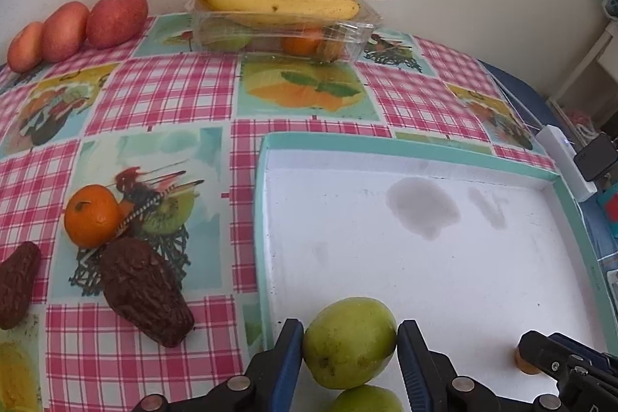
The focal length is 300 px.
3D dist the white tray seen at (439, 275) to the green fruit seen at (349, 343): 97 mm.
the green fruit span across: 41 mm.
